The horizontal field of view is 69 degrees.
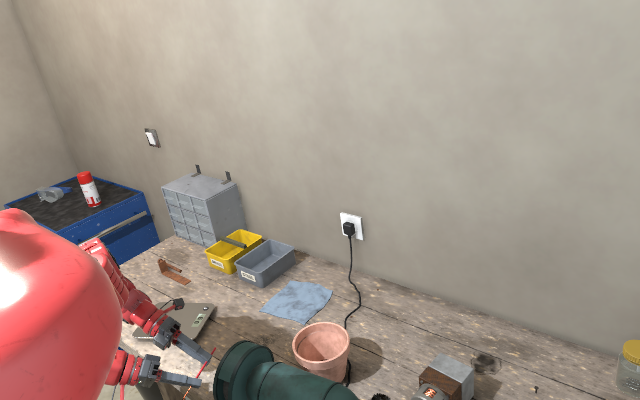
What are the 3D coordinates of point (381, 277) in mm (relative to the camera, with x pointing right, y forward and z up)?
(206, 1573, -259)

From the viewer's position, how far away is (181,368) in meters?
1.323

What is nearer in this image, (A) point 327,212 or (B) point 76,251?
(B) point 76,251

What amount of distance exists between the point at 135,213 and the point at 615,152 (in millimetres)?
2130

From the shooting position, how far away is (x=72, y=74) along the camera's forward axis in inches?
94.61

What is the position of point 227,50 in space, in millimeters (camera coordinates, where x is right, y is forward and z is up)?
(-312, 1583, 504)

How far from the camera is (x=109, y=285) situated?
50.3 cm

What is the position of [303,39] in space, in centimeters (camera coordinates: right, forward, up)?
(-4.8, 135.7, 46.4)

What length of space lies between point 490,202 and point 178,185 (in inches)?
49.44

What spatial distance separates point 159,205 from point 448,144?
1.672 m

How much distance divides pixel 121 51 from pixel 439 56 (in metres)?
1.473

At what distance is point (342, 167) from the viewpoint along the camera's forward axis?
4.833 ft

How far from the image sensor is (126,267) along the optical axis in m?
1.870

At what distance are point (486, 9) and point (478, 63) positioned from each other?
115mm

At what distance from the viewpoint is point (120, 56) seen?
80.05 inches

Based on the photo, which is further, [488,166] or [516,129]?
[488,166]

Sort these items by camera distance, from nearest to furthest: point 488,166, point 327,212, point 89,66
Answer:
point 488,166 < point 327,212 < point 89,66

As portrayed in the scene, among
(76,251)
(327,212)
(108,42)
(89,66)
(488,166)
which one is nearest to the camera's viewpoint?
(76,251)

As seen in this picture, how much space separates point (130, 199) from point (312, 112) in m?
1.358

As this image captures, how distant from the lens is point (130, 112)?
7.172 feet

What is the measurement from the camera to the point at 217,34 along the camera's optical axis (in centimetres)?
158.1

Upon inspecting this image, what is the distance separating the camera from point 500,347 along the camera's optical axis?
4.035 ft

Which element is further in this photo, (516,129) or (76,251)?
(516,129)
